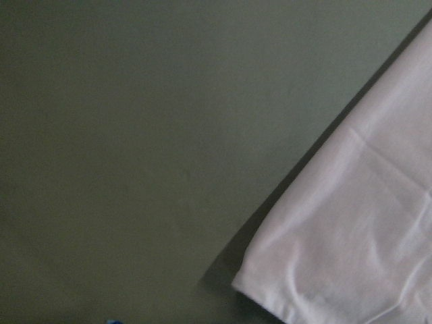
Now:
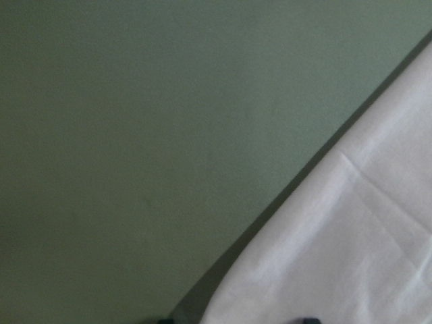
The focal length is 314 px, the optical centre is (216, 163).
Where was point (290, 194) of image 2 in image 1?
[307, 162]
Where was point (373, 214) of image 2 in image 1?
[377, 176]
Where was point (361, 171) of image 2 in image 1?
[366, 141]
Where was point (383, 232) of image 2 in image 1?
[385, 191]
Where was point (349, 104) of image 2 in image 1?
[355, 84]
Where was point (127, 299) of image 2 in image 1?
[177, 253]
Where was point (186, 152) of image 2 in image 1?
[219, 131]
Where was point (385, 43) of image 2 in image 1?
[383, 31]
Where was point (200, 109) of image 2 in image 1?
[229, 93]
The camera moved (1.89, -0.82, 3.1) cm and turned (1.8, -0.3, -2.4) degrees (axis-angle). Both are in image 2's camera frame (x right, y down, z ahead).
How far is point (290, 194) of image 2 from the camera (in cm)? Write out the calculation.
Match in image 1: (307, 162)
Lens distortion: small
Corrected for the turn = (307, 162) rotated by (-1.8, 0.3, 2.4) degrees = (309, 176)
Shift in x = 309 - 290 = 19 px
Pixels from centre = 309 - 216 = 93 px
Depth = (focal length * move right - pixels from centre * move ahead) / shift = (314 * 1.89 - 93 * 3.1) / 19 = (593.46 - 288.3) / 19 = 305.16 / 19 = 16.1 cm
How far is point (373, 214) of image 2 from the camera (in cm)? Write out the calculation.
Match in image 1: (377, 176)
Lens distortion: small
Corrected for the turn = (377, 176) rotated by (-1.8, 0.3, 2.4) degrees = (379, 193)
Shift in y = 193 - 214 = -21 px
Pixels from centre = 193 - 163 = 30 px
Depth = (focal length * move down - pixels from centre * move ahead) / shift = (314 * (-0.82) - 30 * 3.1) / (-21) = (-257.48 - 93) / (-21) = -350.48 / (-21) = 16.7 cm
